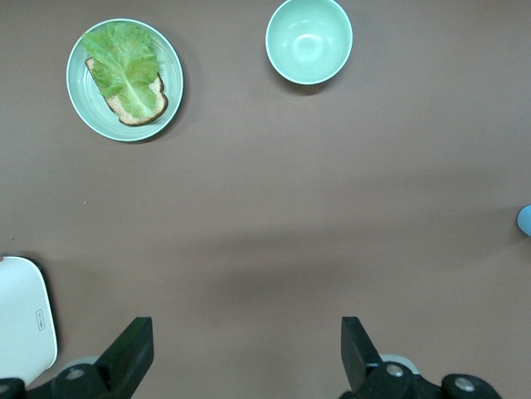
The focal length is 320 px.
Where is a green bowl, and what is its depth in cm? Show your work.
Position in the image: (309, 33)
Edge pixels: (265, 42), (352, 42)
Size in the image = 352 - 265 = 87 px
Real size ~ 13.8 cm
Distance = focal length * real size / size in the image = 320 * 13.8 / 87 = 50.8 cm
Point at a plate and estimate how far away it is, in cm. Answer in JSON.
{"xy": [89, 104], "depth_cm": 56.0}
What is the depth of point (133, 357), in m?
0.13
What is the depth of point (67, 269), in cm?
61.7
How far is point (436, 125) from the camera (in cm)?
56.4
